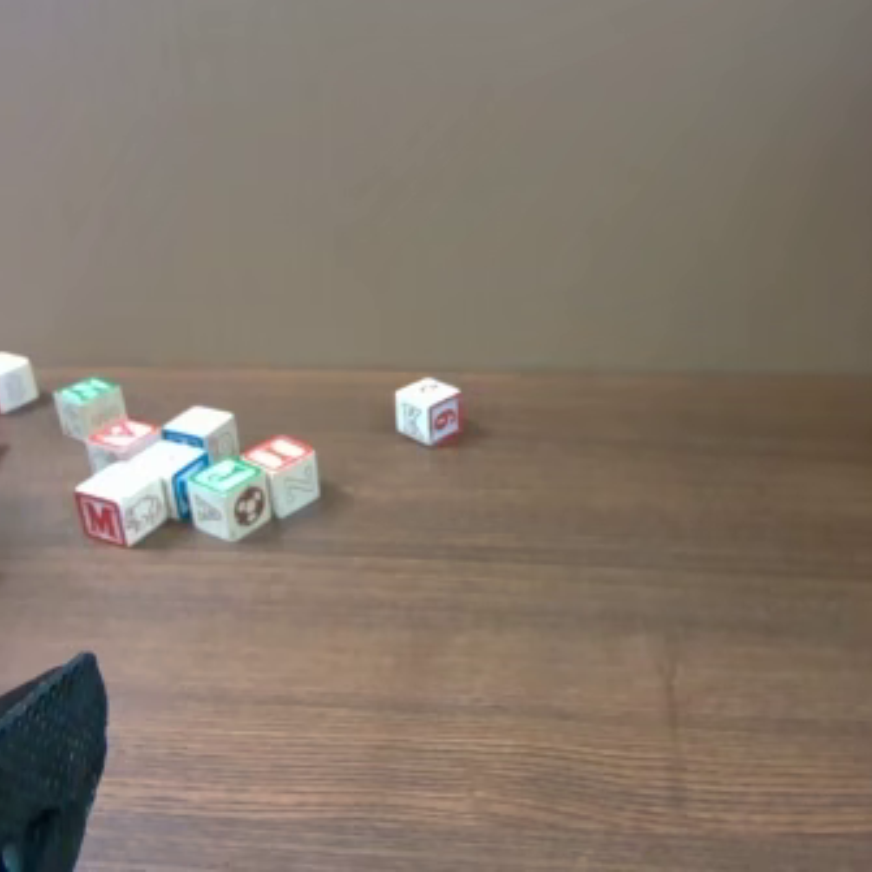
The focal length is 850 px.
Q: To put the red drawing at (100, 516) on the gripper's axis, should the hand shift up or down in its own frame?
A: Down.
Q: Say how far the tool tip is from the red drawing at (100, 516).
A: 15.5 inches.
